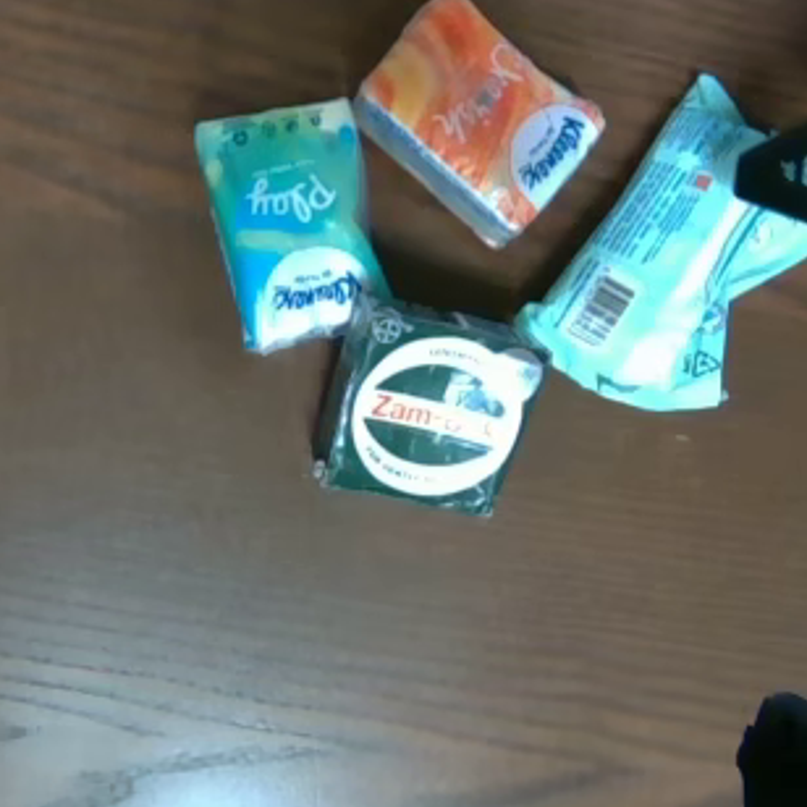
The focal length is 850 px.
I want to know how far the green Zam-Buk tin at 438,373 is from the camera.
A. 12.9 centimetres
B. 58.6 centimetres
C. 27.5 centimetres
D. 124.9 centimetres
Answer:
C
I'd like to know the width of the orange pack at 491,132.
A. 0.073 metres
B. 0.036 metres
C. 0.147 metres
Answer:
A
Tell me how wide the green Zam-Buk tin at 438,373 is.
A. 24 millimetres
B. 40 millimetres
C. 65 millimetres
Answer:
C
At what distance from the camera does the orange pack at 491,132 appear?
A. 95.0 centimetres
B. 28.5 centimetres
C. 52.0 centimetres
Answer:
B
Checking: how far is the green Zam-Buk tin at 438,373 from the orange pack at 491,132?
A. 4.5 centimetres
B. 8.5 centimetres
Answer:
B
